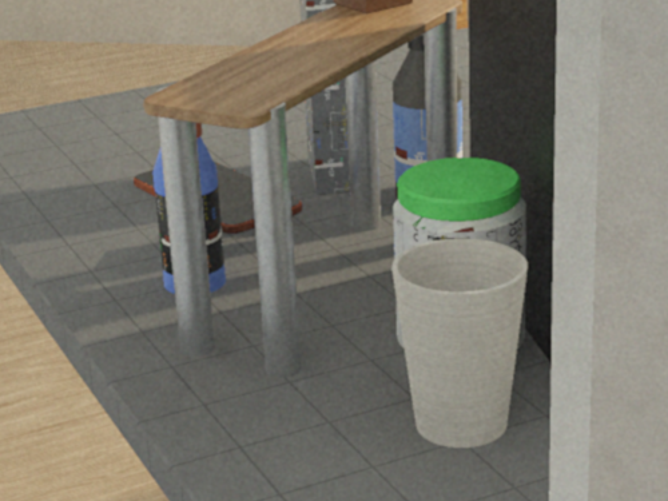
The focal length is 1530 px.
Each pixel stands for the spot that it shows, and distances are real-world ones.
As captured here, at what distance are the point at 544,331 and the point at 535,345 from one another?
0.071 feet

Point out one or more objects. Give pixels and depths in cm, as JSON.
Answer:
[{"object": "cup", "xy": [460, 336], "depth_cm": 87.1}]

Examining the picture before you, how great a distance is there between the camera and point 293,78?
0.98m

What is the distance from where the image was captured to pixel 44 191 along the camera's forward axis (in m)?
1.33

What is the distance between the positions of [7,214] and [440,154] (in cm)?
38.2

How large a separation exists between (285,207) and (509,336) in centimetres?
16.8

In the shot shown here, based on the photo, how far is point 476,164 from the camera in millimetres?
1009

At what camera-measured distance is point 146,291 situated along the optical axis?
1.13m

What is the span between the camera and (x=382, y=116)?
1.48m

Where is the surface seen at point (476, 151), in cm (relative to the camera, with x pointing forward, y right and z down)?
(111.8, 10.4, -7.2)

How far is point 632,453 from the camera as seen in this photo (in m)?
0.44

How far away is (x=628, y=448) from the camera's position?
443 millimetres

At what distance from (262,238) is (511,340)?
0.18m

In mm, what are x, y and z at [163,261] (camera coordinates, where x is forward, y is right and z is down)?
(1126, -126, 8)

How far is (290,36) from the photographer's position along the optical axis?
42.19 inches
